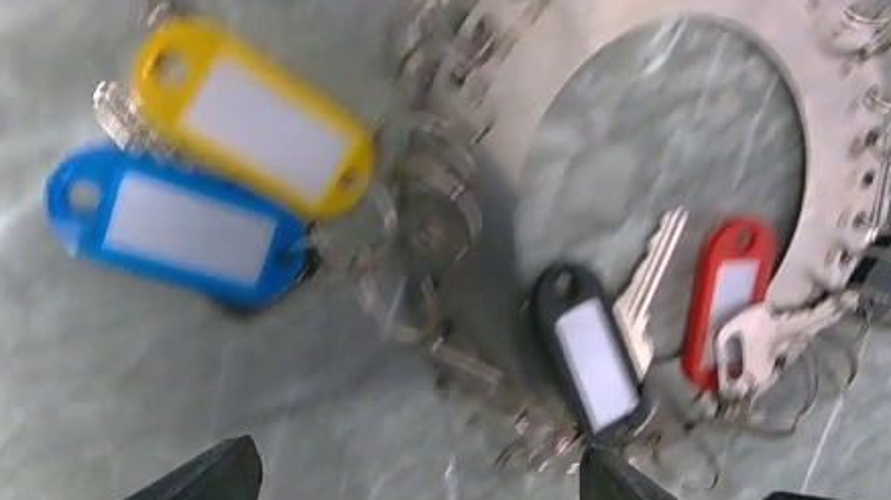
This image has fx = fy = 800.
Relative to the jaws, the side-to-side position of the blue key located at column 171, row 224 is 48 mm left.
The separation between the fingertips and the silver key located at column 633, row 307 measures 84 mm.
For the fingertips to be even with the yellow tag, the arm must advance 52 mm.
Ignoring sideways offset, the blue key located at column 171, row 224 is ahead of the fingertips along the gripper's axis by 37 mm.
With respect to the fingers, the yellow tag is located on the left.
